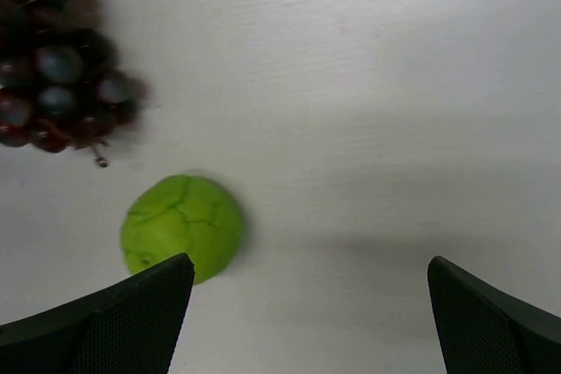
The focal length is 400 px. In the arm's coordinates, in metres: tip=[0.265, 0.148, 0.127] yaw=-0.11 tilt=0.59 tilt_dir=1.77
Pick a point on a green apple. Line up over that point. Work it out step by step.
Green apple: at (186, 214)
Going straight down, the gripper lands at: (352, 189)
Error right in the picture ≈ -0.090 m
Error up in the picture ≈ -0.008 m
Picture right, in the arm's axes = (cos(yaw), sin(yaw)) = (cos(-0.11), sin(-0.11)) = (0.994, -0.110)
Picture up, in the arm's axes = (-sin(yaw), cos(yaw)) = (0.110, 0.994)
Move = error right × picture right + error up × picture up = -0.090 × (0.994, -0.110) + (-0.008) × (0.110, 0.994) = (-0.090, 0.002) m
New position = tip + move = (0.265, 0.148) + (-0.090, 0.002) = (0.175, 0.150) m
Distance to move = √((-0.090)² + 0.002²) = 0.090 m
Already lined up (within 0.02 m)? 0.090 ≥ 0.02, so no
